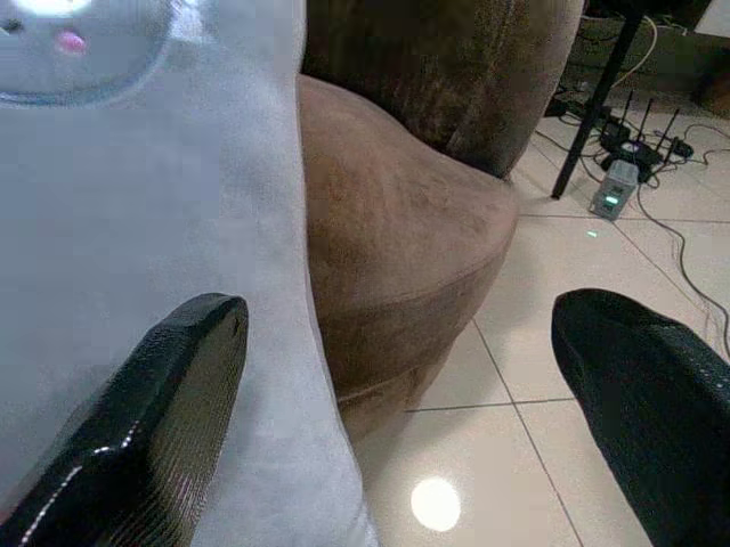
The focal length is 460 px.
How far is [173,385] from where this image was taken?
0.219 ft

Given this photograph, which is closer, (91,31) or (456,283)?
(91,31)

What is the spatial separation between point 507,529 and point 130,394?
70.0cm

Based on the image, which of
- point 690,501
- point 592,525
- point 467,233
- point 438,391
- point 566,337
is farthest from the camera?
point 438,391

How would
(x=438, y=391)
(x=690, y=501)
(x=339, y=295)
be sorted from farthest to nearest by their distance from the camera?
1. (x=438, y=391)
2. (x=339, y=295)
3. (x=690, y=501)

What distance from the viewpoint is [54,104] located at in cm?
14.1

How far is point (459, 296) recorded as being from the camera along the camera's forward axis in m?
0.48

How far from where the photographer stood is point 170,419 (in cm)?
6.4

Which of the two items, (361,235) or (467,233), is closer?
(361,235)

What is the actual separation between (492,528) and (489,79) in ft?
1.89

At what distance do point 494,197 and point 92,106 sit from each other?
45.0 cm

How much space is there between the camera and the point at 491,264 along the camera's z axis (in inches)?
20.18

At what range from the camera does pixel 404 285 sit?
1.367 ft

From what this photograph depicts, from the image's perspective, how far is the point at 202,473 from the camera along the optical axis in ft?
0.24

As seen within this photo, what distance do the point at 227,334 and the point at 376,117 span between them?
540 mm

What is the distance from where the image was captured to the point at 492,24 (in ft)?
1.60

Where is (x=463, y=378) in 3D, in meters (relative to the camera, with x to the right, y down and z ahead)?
(0.182, 0.196, 0.820)

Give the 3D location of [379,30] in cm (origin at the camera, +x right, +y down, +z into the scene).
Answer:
(2.6, -32.7, 63.5)

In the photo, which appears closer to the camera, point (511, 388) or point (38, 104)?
point (38, 104)

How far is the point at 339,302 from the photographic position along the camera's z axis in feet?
1.27

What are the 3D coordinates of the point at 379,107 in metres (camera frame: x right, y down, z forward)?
(0.026, -0.223, 0.643)

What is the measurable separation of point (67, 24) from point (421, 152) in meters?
0.43

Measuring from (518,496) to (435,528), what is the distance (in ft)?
0.46
